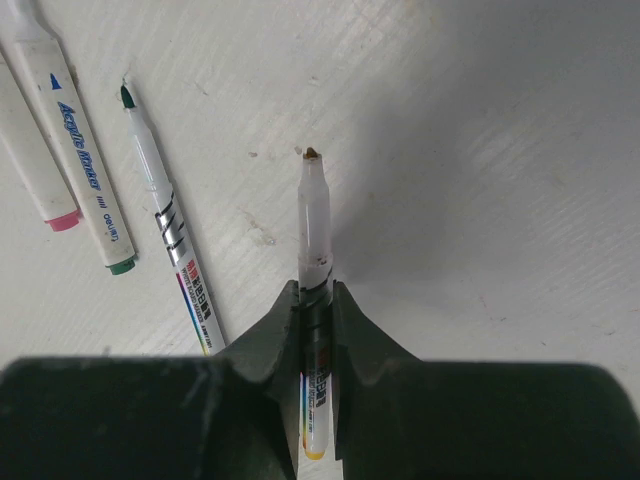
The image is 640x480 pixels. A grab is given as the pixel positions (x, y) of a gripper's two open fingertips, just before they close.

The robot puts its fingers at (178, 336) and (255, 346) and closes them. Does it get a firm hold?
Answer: No

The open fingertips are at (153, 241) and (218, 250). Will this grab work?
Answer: Yes

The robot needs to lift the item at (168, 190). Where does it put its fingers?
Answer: [[149, 232], [213, 232]]

